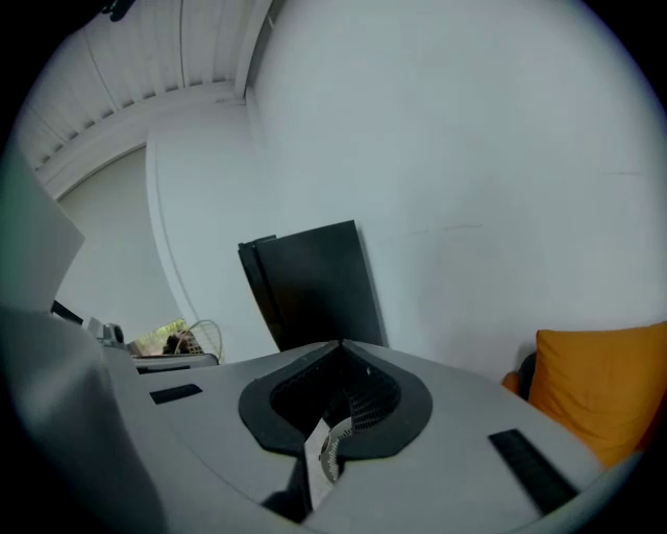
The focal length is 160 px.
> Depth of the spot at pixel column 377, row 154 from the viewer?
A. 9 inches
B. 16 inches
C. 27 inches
B
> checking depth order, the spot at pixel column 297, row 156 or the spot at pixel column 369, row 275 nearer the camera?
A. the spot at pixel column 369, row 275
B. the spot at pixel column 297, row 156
A
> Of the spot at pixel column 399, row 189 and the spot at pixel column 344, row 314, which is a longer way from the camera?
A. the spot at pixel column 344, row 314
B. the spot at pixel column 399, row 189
A
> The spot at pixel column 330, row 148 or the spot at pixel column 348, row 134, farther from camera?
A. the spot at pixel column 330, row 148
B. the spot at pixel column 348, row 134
A
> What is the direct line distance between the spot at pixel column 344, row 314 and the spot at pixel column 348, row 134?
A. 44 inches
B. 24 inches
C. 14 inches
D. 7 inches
B
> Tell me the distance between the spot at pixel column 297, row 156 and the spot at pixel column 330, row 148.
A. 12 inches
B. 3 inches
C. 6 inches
A
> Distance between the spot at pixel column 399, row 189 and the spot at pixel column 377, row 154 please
5 inches
